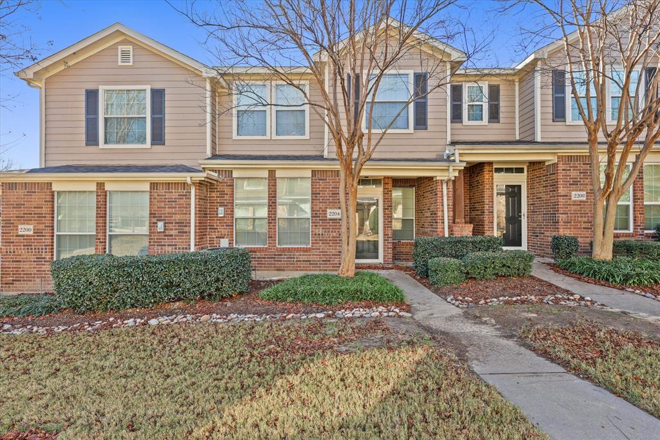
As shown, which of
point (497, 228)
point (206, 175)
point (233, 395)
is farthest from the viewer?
point (497, 228)

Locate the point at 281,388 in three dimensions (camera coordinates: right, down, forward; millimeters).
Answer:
(-432, 1498, 3018)

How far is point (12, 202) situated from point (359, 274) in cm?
877

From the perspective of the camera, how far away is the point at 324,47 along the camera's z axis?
20.9ft

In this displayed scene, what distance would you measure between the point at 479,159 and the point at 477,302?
4614 mm

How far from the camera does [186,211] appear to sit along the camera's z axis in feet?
28.7

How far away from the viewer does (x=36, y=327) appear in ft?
17.4

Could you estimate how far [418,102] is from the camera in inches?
380

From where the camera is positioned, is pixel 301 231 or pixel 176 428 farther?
pixel 301 231

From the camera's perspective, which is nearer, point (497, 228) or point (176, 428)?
point (176, 428)

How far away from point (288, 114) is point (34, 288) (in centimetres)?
796

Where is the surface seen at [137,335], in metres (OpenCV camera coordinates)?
(-2.64, 1.58, 4.66)

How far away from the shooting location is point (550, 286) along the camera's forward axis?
6746 mm

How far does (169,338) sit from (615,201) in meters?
9.56

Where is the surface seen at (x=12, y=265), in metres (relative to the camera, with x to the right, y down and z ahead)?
(-7.95, 1.14, 8.50)

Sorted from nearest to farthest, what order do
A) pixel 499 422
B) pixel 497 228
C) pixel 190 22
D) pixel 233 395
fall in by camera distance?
pixel 499 422, pixel 233 395, pixel 190 22, pixel 497 228

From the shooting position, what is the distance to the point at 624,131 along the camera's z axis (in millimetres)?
8922

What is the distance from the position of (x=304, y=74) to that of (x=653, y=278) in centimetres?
949

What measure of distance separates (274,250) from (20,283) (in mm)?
6327

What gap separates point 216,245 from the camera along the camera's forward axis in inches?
368

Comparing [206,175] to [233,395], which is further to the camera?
[206,175]

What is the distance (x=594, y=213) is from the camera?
803 cm

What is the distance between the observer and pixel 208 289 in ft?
20.6
